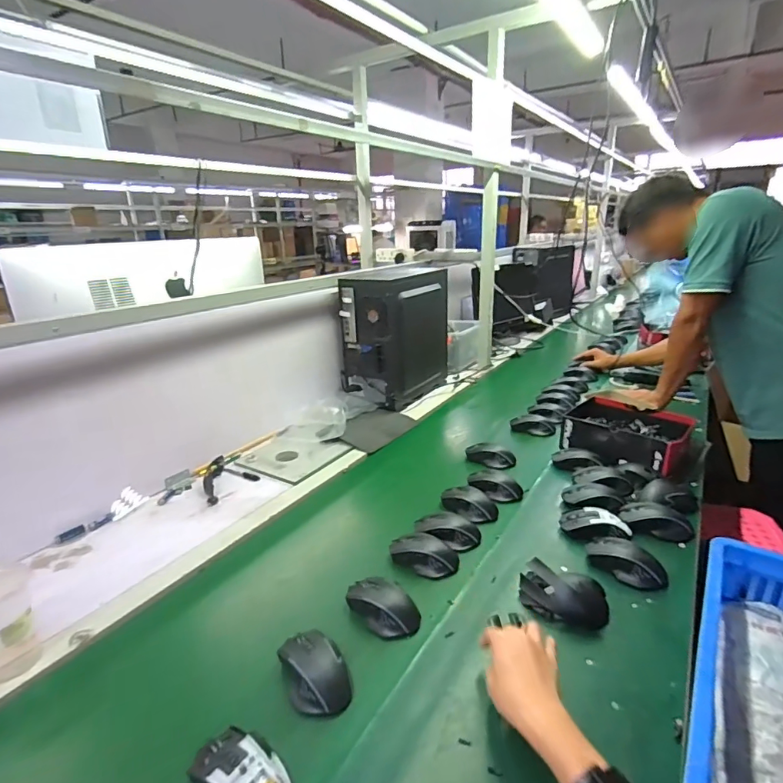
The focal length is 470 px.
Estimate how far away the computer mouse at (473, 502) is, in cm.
95.4
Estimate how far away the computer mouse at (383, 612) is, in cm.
70.4
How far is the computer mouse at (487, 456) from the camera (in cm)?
114.5
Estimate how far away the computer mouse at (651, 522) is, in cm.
86.4
